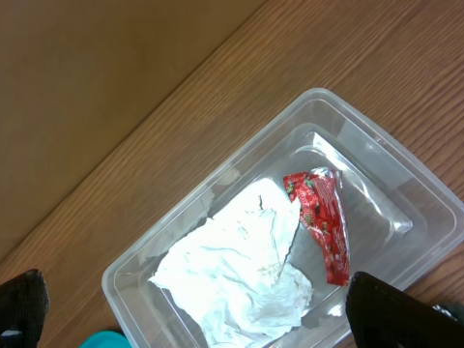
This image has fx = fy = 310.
How much reach is still needed along the approach axis to get level with the red wrapper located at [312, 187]? In metres, please. A rough figure will do.

0.26

Need the left-right offset of the red wrapper wrt the fingertips. In metres, please. A rough figure will do. Count right as positive.

+0.14

